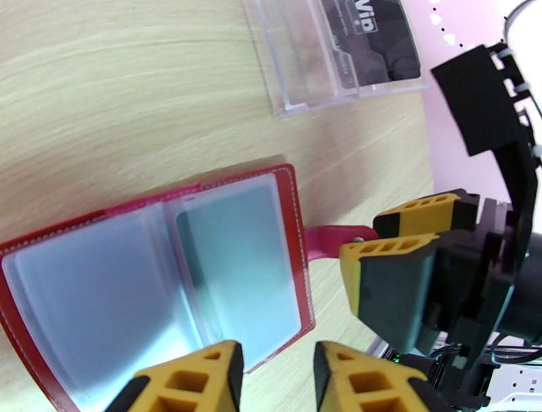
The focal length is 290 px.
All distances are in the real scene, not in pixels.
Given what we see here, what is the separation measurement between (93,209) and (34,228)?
0.026m

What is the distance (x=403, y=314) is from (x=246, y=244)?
8.4 centimetres

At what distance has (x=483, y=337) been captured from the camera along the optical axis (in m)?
0.082

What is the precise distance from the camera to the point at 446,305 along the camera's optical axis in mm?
104

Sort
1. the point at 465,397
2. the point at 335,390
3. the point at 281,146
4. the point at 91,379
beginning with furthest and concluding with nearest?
the point at 465,397
the point at 281,146
the point at 91,379
the point at 335,390

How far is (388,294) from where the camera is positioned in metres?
0.118

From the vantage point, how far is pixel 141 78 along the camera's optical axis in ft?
0.319

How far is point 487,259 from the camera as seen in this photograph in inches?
3.87

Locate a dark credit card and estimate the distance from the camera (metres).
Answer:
[372,40], 0.141 metres

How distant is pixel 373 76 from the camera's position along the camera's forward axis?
15.0cm

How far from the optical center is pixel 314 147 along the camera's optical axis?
17.8 centimetres

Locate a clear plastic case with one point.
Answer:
[318, 74]

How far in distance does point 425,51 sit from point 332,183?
0.411 meters

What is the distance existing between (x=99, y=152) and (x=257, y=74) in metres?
0.092

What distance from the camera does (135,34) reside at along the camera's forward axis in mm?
91

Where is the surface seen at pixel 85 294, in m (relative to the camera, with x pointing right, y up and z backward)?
(-0.070, -0.031, -0.085)

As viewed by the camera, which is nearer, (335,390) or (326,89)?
(335,390)

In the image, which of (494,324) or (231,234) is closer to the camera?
(494,324)

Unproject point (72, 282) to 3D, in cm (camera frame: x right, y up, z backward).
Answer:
(-7.4, -2.6, -8.1)
